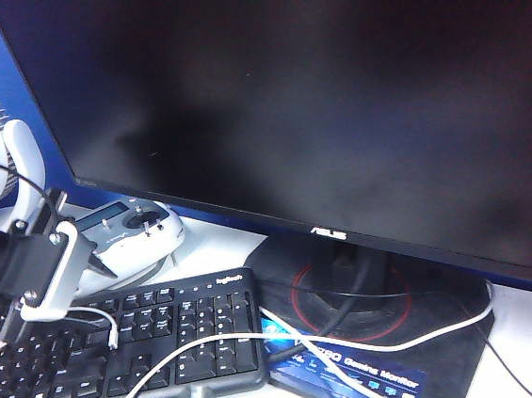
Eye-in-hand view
What lateral offset separates the black keyboard located at [100, 349] from the gripper's fingertips? -> Estimate: 13.3 cm left.
Robot self-check: advance 10 cm in gripper direction; still short of the black keyboard located at [100, 349]? -> Yes
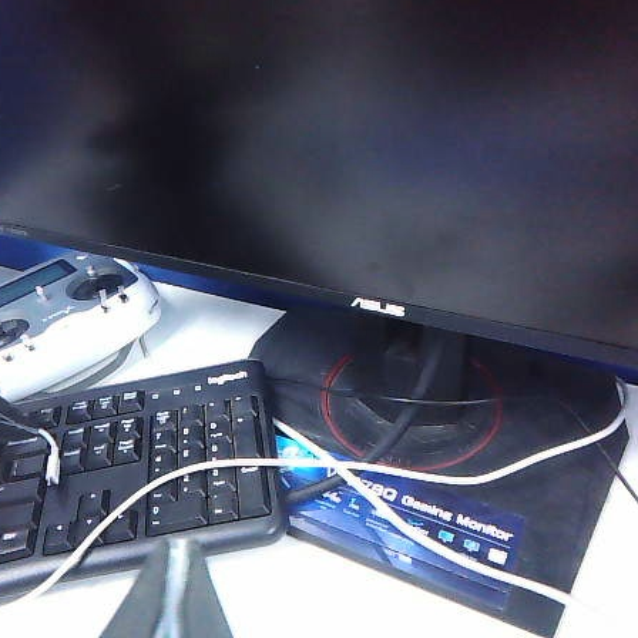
What lateral offset separates the keyboard located at [130, 482] from the gripper's fingertips? -> Estimate: 6.6 cm left.
Robot self-check: advance 40 cm in gripper direction; still short of the keyboard located at [130, 482]? -> No
